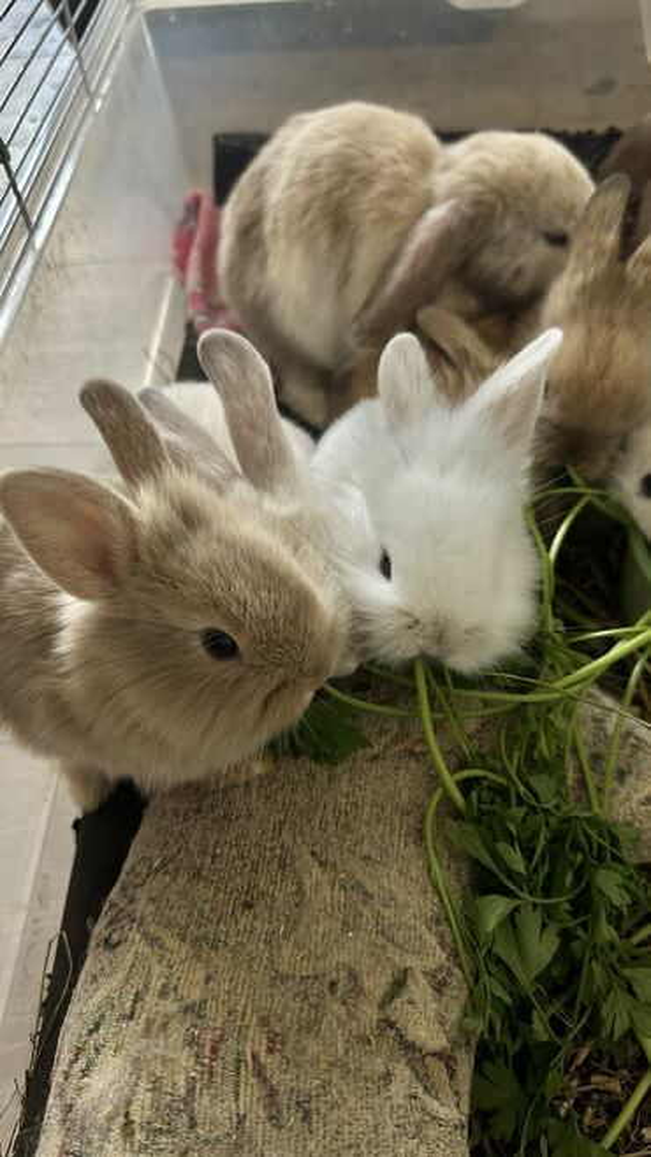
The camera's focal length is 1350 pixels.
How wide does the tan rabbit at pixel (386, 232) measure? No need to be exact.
About 152 millimeters
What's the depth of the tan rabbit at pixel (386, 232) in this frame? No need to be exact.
About 890 millimeters
